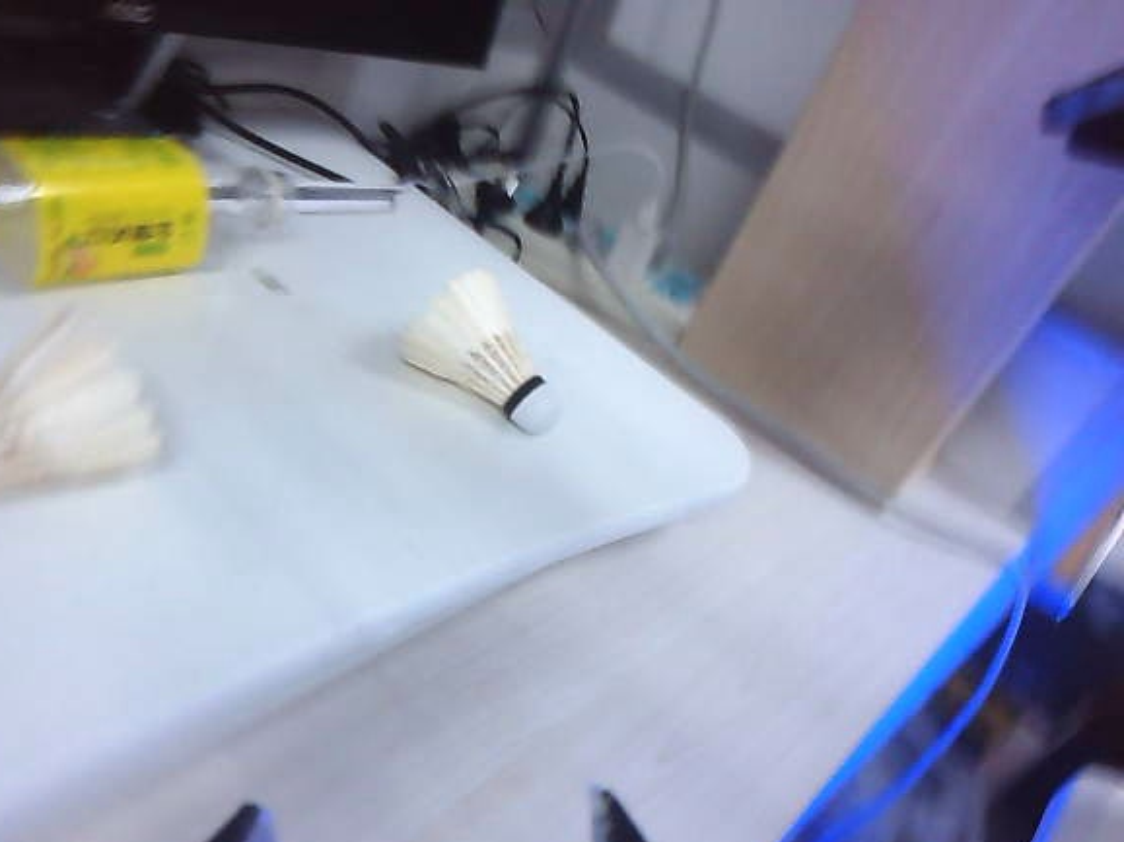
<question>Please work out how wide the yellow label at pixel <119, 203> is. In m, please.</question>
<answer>0.080 m</answer>
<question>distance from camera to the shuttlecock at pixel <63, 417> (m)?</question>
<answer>Roughly 0.301 m from the viewpoint.</answer>
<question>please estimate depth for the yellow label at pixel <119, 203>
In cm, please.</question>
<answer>Approximately 40.8 cm.</answer>
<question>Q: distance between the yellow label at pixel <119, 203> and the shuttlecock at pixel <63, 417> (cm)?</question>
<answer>I get 15.3 cm.</answer>
